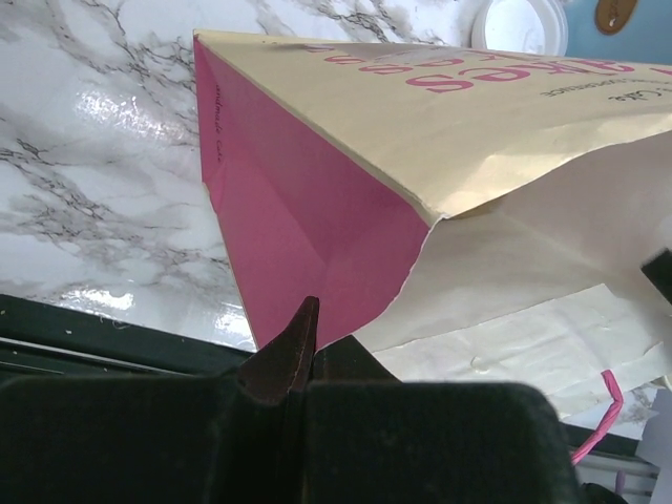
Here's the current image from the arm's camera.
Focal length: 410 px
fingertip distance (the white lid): 0.40m
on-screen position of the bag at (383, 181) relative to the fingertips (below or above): above
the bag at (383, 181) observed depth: 0.09m
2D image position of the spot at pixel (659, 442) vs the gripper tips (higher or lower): lower
